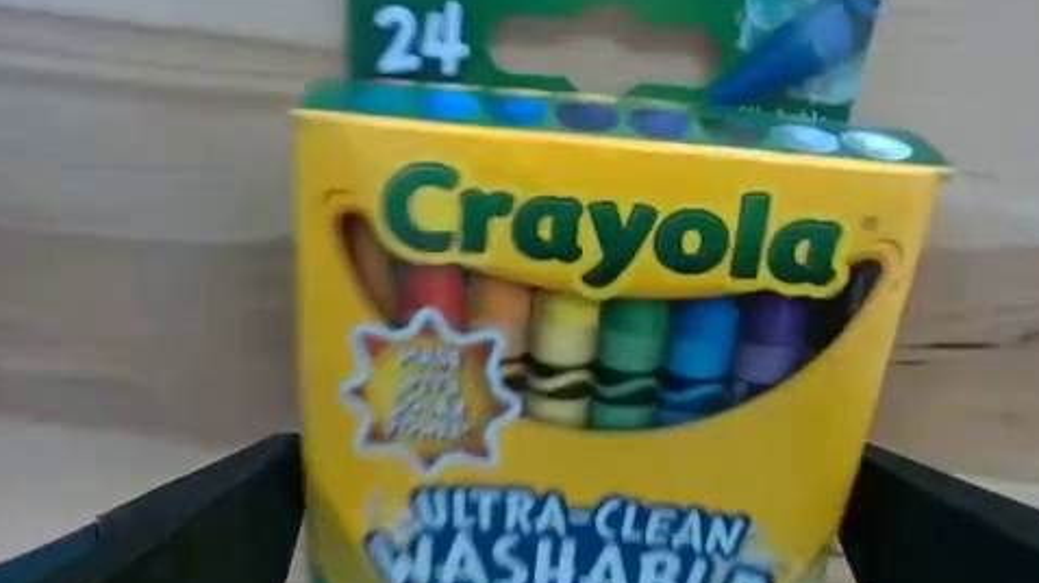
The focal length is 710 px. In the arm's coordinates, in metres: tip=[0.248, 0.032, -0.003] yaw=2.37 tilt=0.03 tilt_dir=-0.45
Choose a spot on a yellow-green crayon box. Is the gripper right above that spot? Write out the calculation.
Yellow-green crayon box: pixel (590, 410)
Going straight down, the gripper lands at: (583, 473)
Offset right in the picture ≈ 0.000 m
Offset up in the picture ≈ 0.019 m
Picture right, in the arm's axes = (cos(yaw), sin(yaw)) = (cos(2.37), sin(2.37)) = (-0.717, 0.697)
Picture up, in the arm's axes = (-sin(yaw), cos(yaw)) = (-0.697, -0.717)
Move = offset right * picture right + offset up * picture up = 0.000 * (-0.717, 0.697) + 0.019 * (-0.697, -0.717) = (-0.013, -0.014) m
Goal = tip + move = (0.248, 0.032) + (-0.013, -0.014) = (0.235, 0.018) m
Distance to move = sqrt((-0.013)^2 + (-0.014)^2) = 0.019 m
Lined up (within 0.02 m)? 0.019 < 0.02, so yes
